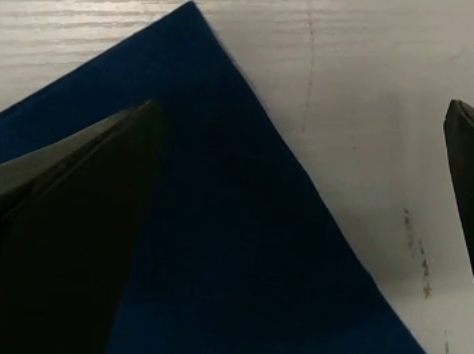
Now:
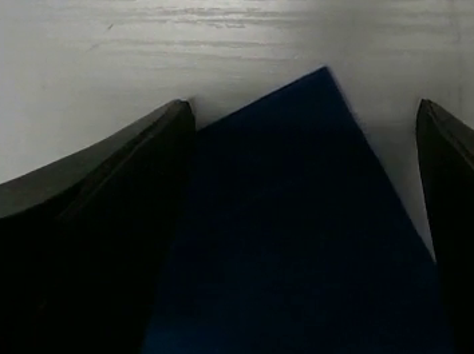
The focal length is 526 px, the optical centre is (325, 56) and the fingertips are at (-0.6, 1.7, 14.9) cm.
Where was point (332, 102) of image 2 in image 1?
[204, 38]
